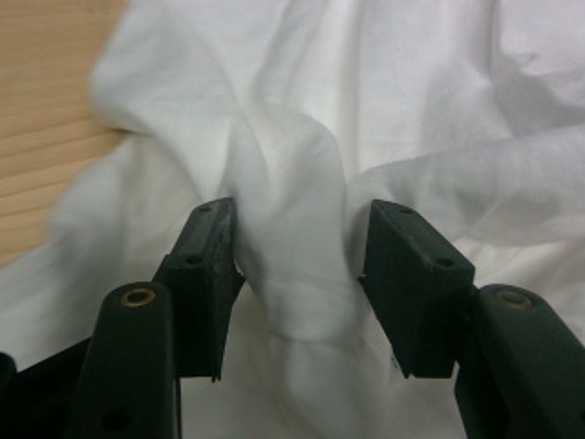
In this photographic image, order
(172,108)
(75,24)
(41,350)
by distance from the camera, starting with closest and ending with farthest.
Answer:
(41,350) → (172,108) → (75,24)

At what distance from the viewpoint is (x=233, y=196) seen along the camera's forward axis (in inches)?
5.07

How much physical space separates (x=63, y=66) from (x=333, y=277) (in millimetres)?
162

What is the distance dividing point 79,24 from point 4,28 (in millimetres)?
40

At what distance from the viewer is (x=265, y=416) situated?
99 mm

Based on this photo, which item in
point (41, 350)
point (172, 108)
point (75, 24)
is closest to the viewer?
point (41, 350)

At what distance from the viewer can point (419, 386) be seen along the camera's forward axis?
0.329 ft

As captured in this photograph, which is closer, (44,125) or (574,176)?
(574,176)

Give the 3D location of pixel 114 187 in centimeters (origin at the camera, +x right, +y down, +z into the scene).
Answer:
(-6.5, -1.2, 14.1)

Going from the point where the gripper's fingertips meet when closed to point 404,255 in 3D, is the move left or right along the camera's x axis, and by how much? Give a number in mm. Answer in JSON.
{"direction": "right", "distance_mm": 22}

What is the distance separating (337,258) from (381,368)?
3.1 cm

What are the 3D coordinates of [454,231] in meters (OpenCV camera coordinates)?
(0.052, 0.004, 0.132)

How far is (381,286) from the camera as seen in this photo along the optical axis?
9.8cm

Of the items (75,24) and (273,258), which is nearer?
(273,258)

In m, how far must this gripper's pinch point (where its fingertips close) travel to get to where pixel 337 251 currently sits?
0.01

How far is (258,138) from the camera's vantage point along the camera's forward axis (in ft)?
0.49

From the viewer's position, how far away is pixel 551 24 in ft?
0.59

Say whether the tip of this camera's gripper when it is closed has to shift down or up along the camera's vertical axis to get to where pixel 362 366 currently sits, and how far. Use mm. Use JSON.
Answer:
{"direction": "down", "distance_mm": 29}

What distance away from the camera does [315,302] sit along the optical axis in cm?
10.6

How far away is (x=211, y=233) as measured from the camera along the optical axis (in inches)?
3.47

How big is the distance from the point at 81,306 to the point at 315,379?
3.00 inches

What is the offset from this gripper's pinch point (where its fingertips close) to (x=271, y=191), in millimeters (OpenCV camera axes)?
(-9, -17, 18)

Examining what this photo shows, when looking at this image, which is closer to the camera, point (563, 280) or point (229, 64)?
point (563, 280)

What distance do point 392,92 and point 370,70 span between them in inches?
0.55

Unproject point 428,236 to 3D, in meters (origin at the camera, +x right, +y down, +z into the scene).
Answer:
(0.029, 0.004, 0.087)

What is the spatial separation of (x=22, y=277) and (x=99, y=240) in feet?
0.09

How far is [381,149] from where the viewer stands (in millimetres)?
155
